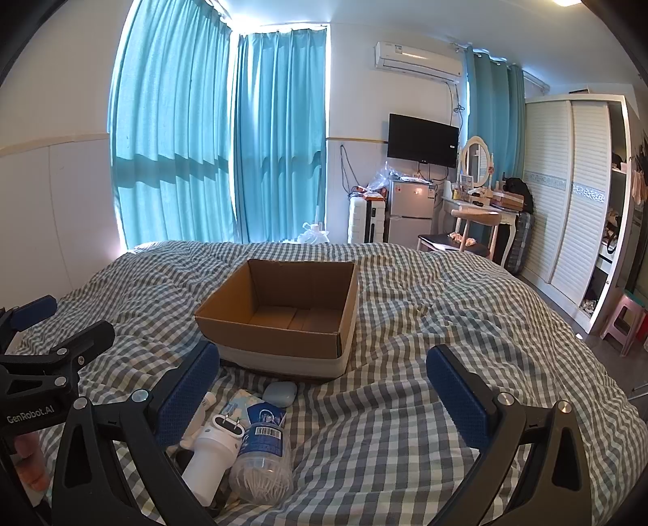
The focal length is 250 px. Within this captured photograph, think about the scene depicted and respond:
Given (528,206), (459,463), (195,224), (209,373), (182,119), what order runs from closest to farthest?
(209,373) → (459,463) → (182,119) → (195,224) → (528,206)

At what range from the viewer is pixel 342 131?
82.22 inches

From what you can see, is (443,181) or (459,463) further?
(443,181)

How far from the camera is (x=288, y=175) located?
7.625ft

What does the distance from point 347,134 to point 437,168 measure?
3.130ft

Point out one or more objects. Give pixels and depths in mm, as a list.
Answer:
- checked bedspread (405, 324): 446 mm
- pale blue earbud case (280, 393): 329 mm

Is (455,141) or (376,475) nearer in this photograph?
(376,475)

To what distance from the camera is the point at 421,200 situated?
1.98m

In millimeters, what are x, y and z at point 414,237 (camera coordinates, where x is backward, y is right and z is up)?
(-2096, 796, 304)

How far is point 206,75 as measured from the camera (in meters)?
1.31

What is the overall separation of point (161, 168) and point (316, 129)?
5.102 feet

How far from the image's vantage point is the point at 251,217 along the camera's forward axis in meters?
2.49

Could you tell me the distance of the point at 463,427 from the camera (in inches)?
2.58

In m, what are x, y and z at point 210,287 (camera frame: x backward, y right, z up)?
(-0.567, -0.276, -0.039)

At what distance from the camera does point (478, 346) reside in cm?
33.1

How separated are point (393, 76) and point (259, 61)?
133.4cm

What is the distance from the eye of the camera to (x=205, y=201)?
5.639 ft

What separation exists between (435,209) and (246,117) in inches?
81.17
